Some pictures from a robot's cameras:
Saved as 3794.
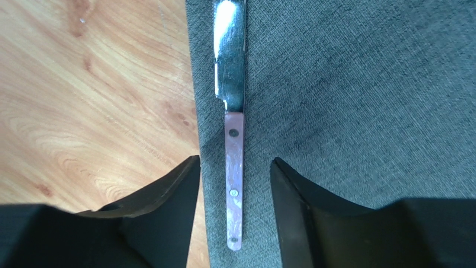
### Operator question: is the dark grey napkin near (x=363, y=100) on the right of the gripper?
yes

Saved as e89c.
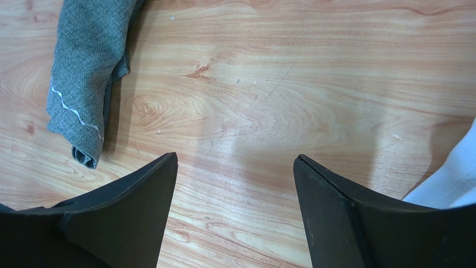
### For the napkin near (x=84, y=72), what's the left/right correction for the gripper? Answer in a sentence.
The lateral shift required before the jaws line up with the napkin near (x=84, y=72) is 5.2 inches left.

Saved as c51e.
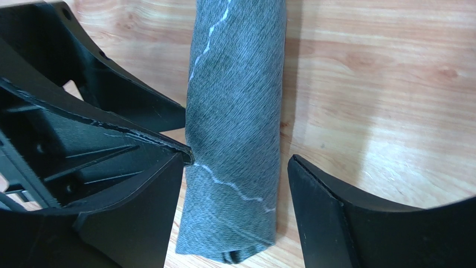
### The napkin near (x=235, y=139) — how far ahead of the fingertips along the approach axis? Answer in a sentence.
In the gripper's forward direction, the gap from the tips to the napkin near (x=235, y=139) measures 0.7 inches.

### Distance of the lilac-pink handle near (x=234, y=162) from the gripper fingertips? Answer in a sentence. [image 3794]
The lilac-pink handle near (x=234, y=162) lies roughly 0.4 inches from the fingertips.

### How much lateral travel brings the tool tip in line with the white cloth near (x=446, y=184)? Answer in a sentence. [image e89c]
The left-right offset of the white cloth near (x=446, y=184) with respect to the end effector is 4.5 inches right.

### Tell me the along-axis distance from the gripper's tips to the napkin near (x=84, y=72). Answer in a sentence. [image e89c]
The along-axis distance from the fingertips to the napkin near (x=84, y=72) works out to 3.5 inches.

